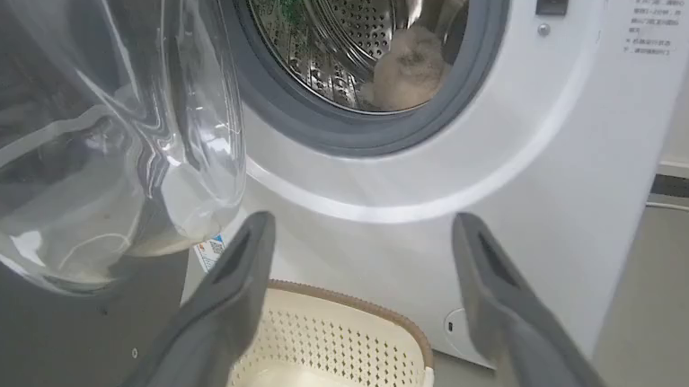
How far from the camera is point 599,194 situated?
1.236 feet

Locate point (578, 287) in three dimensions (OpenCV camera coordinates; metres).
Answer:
(0.239, 0.096, 0.439)

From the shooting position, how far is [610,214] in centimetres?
38.2

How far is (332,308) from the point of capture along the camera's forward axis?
553 mm

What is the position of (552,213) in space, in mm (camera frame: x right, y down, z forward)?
(196, 19, 407)

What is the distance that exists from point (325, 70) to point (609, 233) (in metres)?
0.53

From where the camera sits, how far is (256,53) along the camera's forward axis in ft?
1.81

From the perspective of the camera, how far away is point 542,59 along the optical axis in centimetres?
35.7

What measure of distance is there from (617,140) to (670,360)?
435 millimetres

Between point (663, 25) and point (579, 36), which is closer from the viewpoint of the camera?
point (663, 25)

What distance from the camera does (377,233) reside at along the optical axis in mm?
529

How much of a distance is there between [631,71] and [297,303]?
44.3 centimetres

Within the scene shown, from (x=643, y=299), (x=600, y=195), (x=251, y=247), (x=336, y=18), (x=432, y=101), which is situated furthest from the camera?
(x=336, y=18)

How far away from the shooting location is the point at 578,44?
33.6 centimetres

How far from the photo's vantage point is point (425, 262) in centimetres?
52.1

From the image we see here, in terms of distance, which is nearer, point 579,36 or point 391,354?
point 579,36

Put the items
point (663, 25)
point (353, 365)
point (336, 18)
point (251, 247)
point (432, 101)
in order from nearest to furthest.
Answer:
point (251, 247)
point (663, 25)
point (432, 101)
point (353, 365)
point (336, 18)

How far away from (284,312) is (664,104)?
1.570 feet

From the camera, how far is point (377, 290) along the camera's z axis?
588 millimetres

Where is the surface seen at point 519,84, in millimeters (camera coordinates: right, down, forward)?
(151, -94, 378)

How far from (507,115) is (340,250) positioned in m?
0.28

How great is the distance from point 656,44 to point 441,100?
17.3 centimetres

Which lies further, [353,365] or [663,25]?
[353,365]
